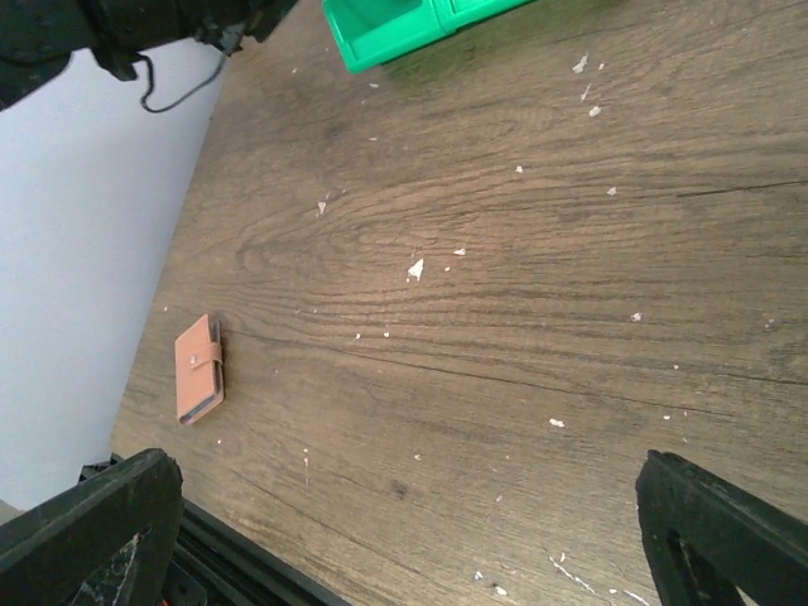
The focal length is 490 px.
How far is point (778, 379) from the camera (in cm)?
23.5
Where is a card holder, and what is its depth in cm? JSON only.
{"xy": [197, 347], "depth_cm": 56.1}
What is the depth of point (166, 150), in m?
0.795
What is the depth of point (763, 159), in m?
0.265
